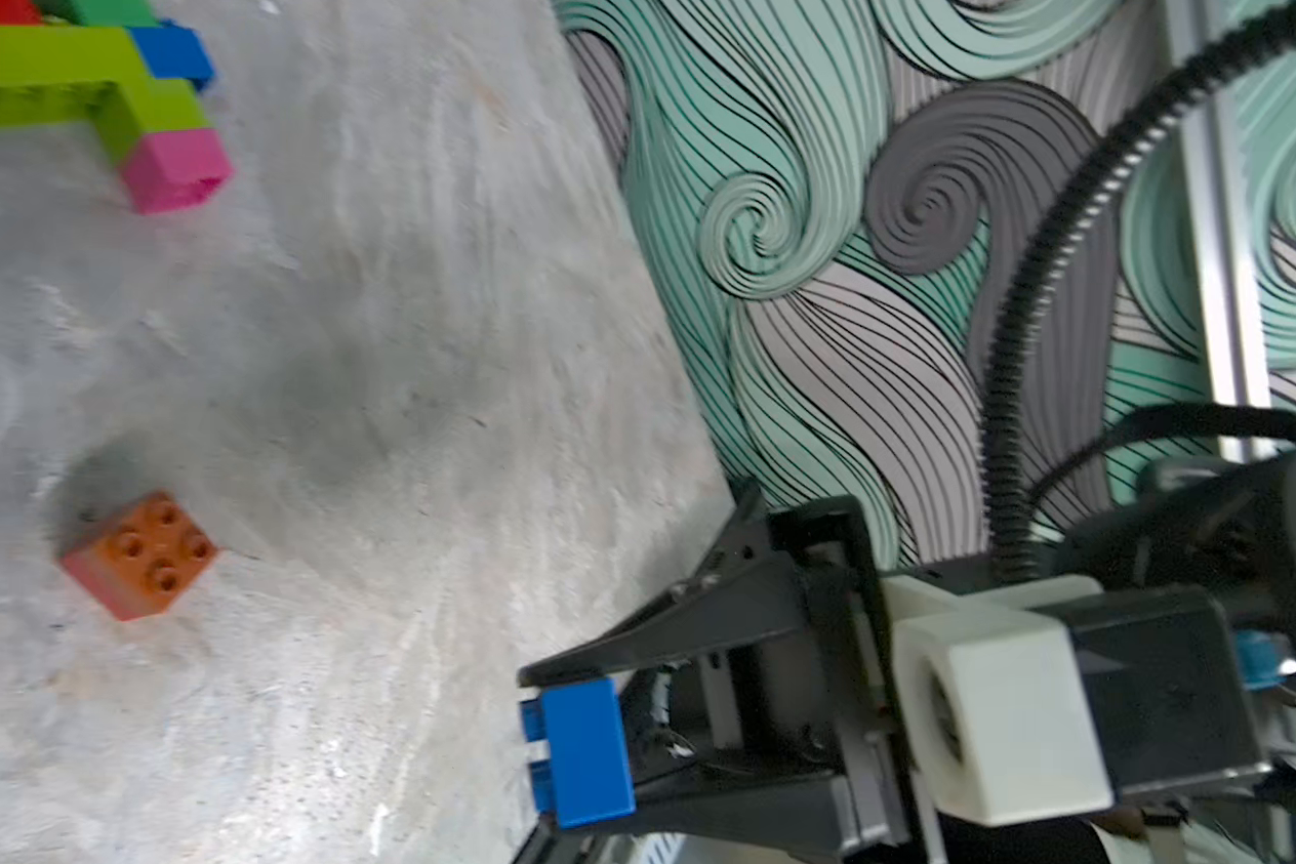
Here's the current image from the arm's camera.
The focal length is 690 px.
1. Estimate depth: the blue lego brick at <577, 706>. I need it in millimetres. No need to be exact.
185 millimetres
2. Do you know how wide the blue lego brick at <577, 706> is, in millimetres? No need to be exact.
20 millimetres
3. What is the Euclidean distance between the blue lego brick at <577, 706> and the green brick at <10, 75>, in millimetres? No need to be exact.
289 millimetres
